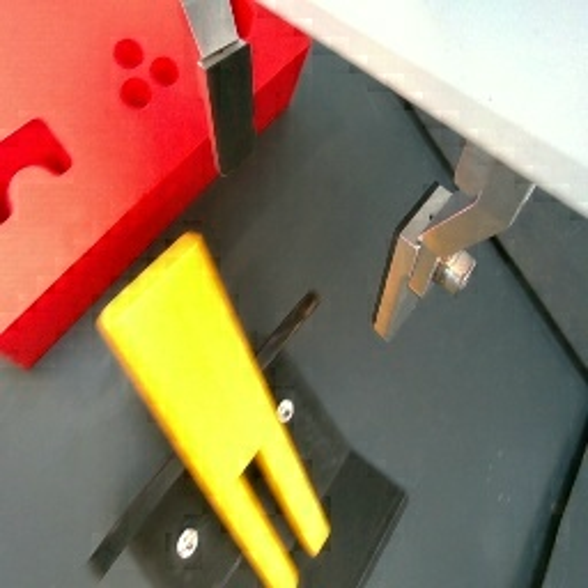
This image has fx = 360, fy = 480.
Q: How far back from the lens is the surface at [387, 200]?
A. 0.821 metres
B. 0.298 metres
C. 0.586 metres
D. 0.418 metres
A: B
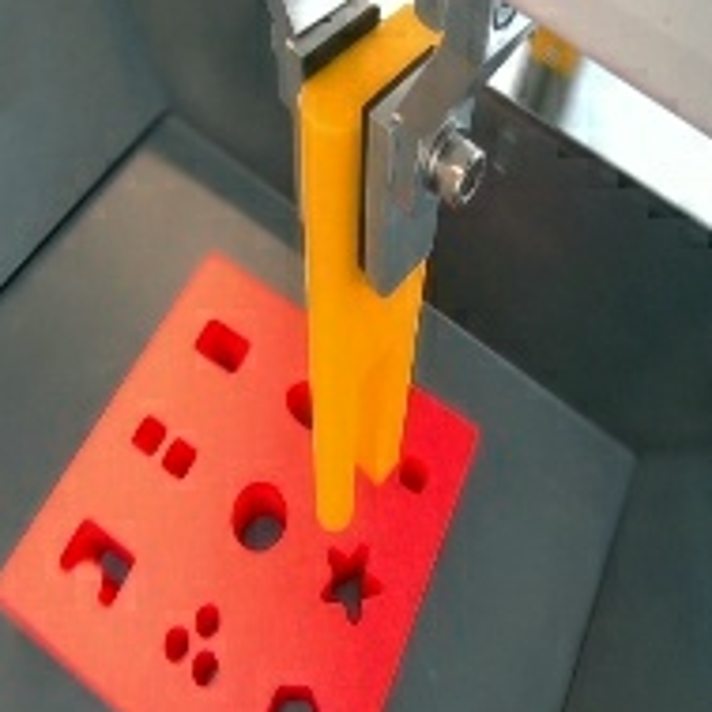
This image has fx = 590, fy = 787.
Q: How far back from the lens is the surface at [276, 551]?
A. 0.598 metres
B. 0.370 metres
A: B
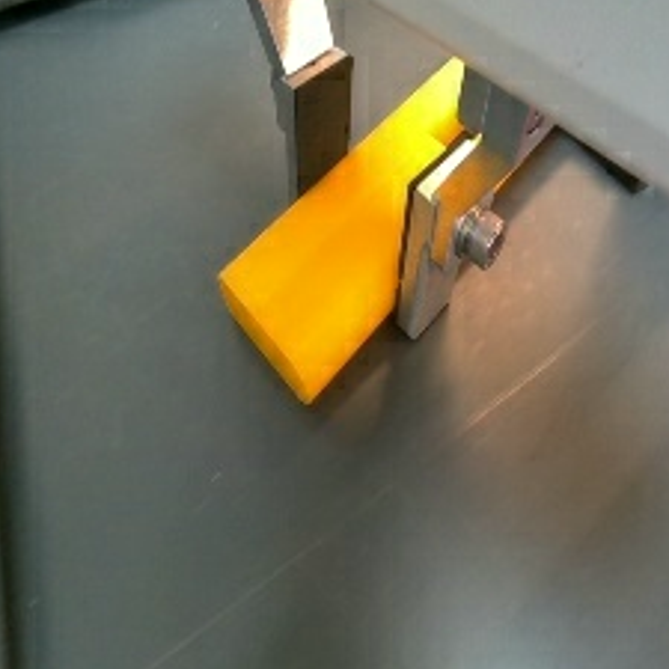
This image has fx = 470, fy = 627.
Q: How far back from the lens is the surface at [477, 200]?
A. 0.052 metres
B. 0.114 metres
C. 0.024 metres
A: B
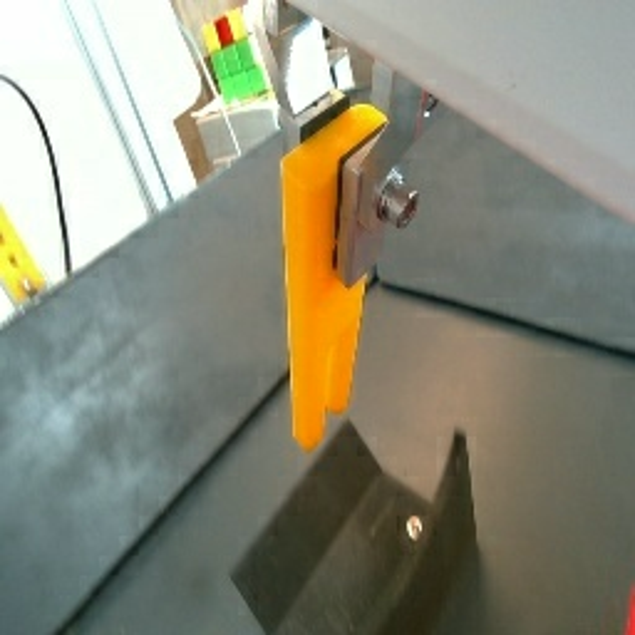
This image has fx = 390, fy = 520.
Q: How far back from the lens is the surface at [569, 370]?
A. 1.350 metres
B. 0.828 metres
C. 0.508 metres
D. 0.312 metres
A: D
